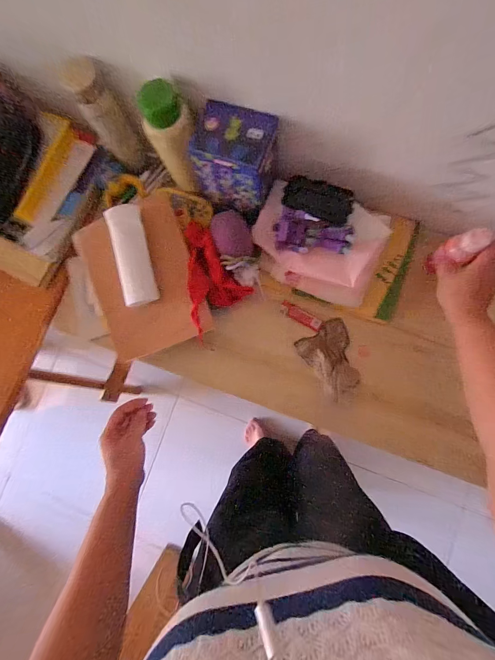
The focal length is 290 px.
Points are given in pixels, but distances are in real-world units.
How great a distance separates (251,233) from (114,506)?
1.507 feet

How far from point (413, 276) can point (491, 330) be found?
0.556ft

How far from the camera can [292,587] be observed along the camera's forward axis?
0.825 feet

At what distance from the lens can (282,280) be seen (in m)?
0.509

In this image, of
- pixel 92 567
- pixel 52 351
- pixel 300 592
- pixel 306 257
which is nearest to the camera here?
pixel 300 592

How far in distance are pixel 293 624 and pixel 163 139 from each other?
1.873ft

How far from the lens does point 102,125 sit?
47.4cm

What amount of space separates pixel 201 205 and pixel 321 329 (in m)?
0.319

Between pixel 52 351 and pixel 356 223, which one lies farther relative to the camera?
pixel 52 351

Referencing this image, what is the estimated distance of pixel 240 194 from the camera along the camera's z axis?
466 millimetres

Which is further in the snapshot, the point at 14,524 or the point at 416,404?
the point at 14,524

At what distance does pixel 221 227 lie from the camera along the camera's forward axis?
1.670 feet

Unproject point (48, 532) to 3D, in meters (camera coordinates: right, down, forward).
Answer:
(-1.037, 1.053, 1.503)

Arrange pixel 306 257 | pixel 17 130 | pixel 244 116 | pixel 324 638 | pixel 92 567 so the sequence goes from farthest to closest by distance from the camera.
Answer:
pixel 17 130 > pixel 306 257 > pixel 244 116 > pixel 92 567 > pixel 324 638

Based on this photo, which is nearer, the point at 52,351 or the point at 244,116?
the point at 244,116

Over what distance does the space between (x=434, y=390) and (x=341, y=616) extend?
39.7 cm

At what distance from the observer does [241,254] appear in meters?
0.492

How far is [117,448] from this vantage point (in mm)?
401

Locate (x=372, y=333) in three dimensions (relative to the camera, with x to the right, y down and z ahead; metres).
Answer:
(0.230, 0.006, 0.530)

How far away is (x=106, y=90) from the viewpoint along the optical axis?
0.455 metres

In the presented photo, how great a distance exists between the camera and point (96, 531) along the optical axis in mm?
352

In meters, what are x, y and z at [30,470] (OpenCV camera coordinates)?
(-1.057, 0.682, 1.403)

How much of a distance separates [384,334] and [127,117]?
23.52 inches
